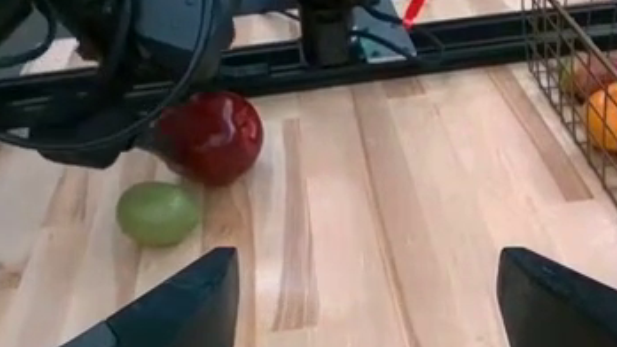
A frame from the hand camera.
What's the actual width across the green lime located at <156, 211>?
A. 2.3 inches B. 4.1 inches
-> A.
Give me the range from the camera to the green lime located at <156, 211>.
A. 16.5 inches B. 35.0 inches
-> A.
